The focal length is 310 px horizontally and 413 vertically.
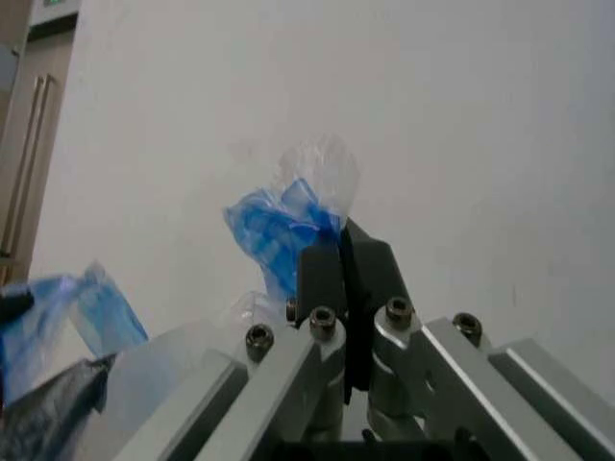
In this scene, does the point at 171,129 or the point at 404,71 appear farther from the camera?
the point at 171,129

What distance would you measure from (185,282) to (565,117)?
64.2 centimetres

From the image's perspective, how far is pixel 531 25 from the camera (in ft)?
1.488

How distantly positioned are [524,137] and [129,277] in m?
0.736

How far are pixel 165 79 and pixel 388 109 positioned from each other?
1.683 feet

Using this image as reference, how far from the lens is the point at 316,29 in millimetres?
589

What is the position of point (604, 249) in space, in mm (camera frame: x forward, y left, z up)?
(383, -373, -14)

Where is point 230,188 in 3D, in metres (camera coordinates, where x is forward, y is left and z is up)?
(0.600, 0.143, 0.066)

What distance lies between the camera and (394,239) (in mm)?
476

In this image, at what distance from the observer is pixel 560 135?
0.418 metres

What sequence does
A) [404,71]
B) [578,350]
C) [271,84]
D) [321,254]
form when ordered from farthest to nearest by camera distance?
[271,84]
[404,71]
[578,350]
[321,254]

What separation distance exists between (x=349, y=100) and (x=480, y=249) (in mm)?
276

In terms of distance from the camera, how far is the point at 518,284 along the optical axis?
16.18 inches

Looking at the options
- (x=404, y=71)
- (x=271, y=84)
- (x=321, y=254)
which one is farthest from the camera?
(x=271, y=84)

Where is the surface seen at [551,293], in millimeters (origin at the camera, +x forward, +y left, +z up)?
(397, -317, -57)

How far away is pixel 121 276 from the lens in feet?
2.178

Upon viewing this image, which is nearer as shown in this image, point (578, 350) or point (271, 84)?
point (578, 350)

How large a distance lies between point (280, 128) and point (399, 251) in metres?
0.276

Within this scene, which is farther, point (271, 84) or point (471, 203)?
point (271, 84)

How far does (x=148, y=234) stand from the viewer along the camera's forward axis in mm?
656

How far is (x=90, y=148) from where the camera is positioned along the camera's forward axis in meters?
0.770

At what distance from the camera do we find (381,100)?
1.706 ft

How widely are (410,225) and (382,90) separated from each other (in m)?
0.180
